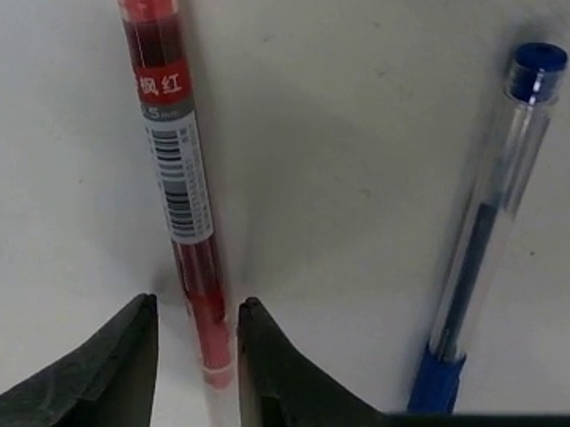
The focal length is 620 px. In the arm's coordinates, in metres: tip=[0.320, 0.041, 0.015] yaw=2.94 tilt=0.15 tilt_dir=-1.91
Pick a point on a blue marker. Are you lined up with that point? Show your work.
Blue marker: at (534, 75)
Going straight down, the gripper lands at: (195, 309)
Gap right in the picture ~ 0.060 m
Gap up in the picture ~ 0.063 m
Picture right, in the arm's axes = (cos(yaw), sin(yaw)) = (cos(2.94), sin(2.94)) = (-0.980, 0.200)
Picture up, in the arm's axes = (-sin(yaw), cos(yaw)) = (-0.200, -0.980)
Move = gap right * picture right + gap up * picture up = 0.060 * (-0.980, 0.200) + 0.063 * (-0.200, -0.980) = (-0.071, -0.050) m
Target = tip + move = (0.320, 0.041) + (-0.071, -0.050) = (0.249, -0.009) m
Length of the move = sqrt((-0.071)**2 + (-0.050)**2) = 0.087 m
Lined up (within 0.02 m)? 0.087 >= 0.02, so no
